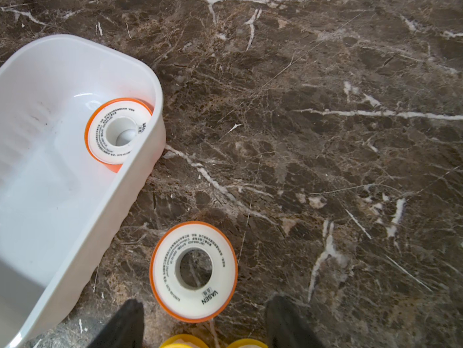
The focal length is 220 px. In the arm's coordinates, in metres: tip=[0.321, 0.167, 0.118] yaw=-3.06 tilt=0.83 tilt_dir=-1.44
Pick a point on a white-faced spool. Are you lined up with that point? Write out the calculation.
White-faced spool: pixel (194, 272)
Going straight down, the gripper lands at: (210, 293)
Error right in the image: about -0.016 m
Error up in the image: about 0.015 m
Image right, in the arm's axes = (cos(yaw), sin(yaw)) = (cos(-3.06), sin(-3.06)) = (-0.997, -0.082)
Image up, in the arm's axes = (-sin(yaw), cos(yaw)) = (0.082, -0.997)
Move = error right * image right + error up * image up = -0.016 * (-0.997, -0.082) + 0.015 * (0.082, -0.997) = (0.017, -0.014) m
Target = tip + move = (0.321, 0.167) + (0.017, -0.014) = (0.338, 0.153) m
Length of the move = sqrt(0.017^2 + (-0.014)^2) = 0.022 m
Lined up (within 0.02 m)? 0.022 >= 0.02, so no
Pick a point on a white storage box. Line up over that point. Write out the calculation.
White storage box: pixel (2, 178)
Going straight down, the gripper lands at: (210, 293)
Error right in the image: about -0.220 m
Error up in the image: about 0.099 m
Image right, in the arm's axes = (cos(yaw), sin(yaw)) = (cos(-3.06), sin(-3.06)) = (-0.997, -0.082)
Image up, in the arm's axes = (-sin(yaw), cos(yaw)) = (0.082, -0.997)
Move = error right * image right + error up * image up = -0.220 * (-0.997, -0.082) + 0.099 * (0.082, -0.997) = (0.227, -0.081) m
Target = tip + move = (0.321, 0.167) + (0.227, -0.081) = (0.548, 0.086) m
Length of the move = sqrt(0.227^2 + (-0.081)^2) = 0.241 m
Already lined up (within 0.02 m)? 0.241 >= 0.02, so no
